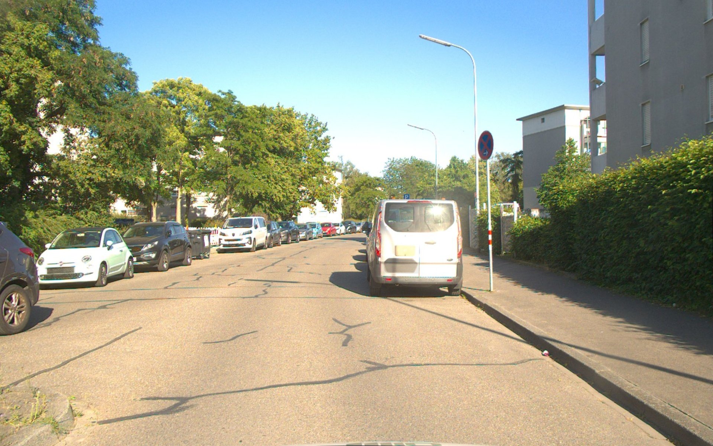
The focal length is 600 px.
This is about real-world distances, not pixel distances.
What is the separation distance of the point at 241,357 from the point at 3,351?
3.07 metres

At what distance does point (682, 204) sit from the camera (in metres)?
9.11

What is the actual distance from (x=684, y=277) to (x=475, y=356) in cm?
460

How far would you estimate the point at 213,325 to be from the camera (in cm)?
900

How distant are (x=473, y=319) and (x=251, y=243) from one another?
79.0 ft

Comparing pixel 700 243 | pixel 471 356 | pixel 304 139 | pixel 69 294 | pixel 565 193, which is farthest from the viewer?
pixel 304 139

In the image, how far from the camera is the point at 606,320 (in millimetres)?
8511

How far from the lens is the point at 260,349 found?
7330mm

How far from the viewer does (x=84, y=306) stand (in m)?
11.7

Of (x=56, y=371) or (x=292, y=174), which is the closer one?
(x=56, y=371)

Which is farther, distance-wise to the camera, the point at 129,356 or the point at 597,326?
the point at 597,326

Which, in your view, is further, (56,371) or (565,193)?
(565,193)

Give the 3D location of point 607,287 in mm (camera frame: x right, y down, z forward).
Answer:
(4924, 1305, 12037)

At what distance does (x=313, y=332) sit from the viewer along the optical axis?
330 inches

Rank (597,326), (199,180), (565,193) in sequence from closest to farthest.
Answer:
(597,326) < (565,193) < (199,180)

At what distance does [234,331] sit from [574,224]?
9.74 meters

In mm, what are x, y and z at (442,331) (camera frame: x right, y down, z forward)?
(1151, 1526, 8561)

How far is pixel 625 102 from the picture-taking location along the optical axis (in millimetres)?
22490

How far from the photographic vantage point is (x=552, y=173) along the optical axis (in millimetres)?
78637

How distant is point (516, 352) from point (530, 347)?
0.43 m

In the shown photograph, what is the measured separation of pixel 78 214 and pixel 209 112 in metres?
39.2

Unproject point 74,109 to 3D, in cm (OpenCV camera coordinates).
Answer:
(-1189, -433, 2479)

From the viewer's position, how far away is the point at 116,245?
658 inches
